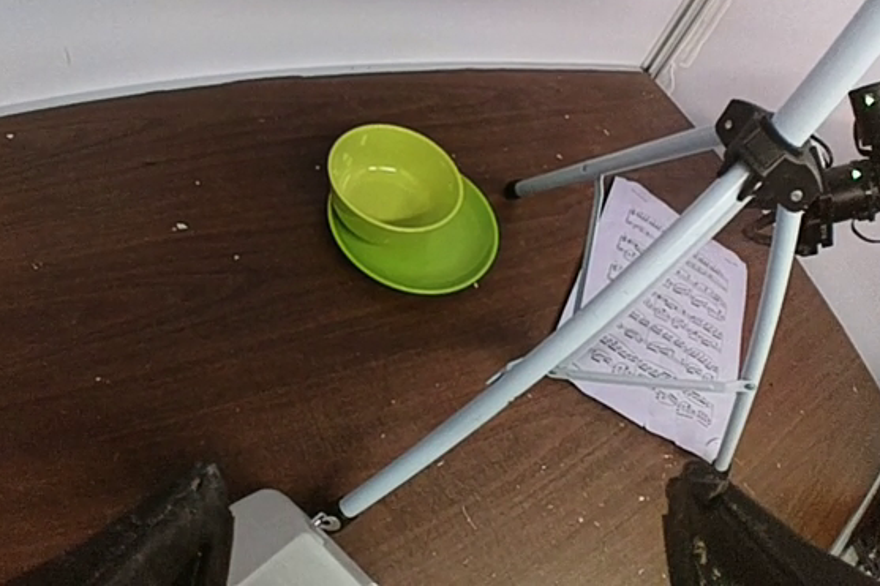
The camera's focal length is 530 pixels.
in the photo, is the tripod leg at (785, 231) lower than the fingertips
No
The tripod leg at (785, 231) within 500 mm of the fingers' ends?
Yes
